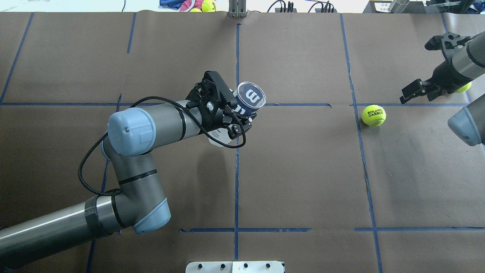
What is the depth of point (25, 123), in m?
0.864
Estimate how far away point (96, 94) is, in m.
0.903
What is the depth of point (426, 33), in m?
1.009
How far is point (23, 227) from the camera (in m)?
0.471
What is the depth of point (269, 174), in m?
0.814
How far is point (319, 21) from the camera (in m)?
1.026
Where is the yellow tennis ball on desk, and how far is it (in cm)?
(207, 5), 111.6 cm
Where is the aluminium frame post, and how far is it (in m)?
(237, 8), 0.992 m
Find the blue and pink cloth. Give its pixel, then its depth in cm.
(183, 5), 116.8 cm
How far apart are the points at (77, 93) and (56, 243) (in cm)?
59.6
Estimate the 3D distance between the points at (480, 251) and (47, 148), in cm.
131.3
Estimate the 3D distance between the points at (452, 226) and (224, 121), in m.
0.735
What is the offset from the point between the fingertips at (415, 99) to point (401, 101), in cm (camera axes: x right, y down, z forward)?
-5.3, 0.7, -2.0
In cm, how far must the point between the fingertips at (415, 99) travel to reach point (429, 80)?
11.1
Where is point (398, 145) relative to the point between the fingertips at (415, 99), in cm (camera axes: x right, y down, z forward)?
-0.6, 13.6, 7.6
